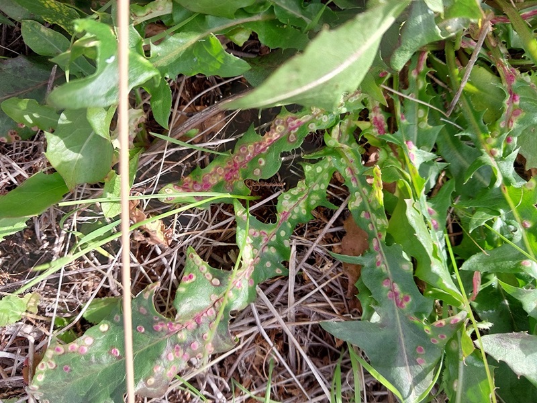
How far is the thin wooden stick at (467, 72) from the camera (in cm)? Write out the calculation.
Opposite edges: (489, 17), (449, 116)
True size ≈ 5.8 cm
Size in pixels = √((489 − 449)² + (116 − 17)²) = 107 px
Focal length ≈ 490 px
Distance from the camera = focal length × true size / size in pixels = 490 × 5.8 / 107 = 26.6 cm
